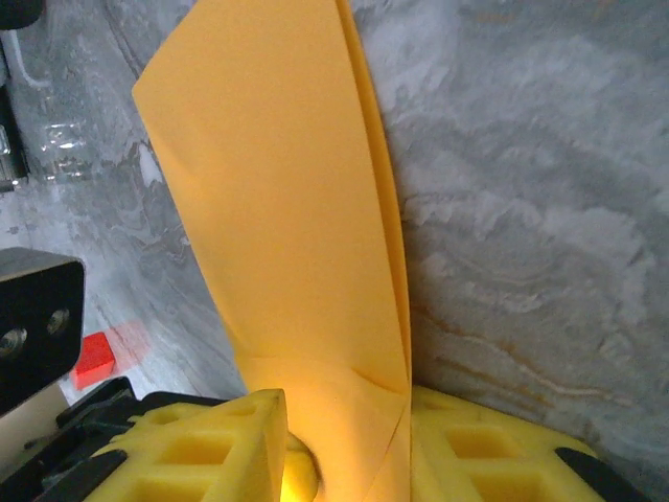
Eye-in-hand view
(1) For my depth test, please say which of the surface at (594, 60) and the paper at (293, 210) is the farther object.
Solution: the paper at (293, 210)
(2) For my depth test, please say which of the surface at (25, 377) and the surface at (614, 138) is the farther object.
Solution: the surface at (25, 377)
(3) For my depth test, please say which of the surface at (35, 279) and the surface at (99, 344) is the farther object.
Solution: the surface at (99, 344)
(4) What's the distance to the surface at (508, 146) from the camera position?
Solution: 6.2cm
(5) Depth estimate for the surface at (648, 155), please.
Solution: 5.0cm
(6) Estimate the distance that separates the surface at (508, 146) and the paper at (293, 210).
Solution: 5.5cm
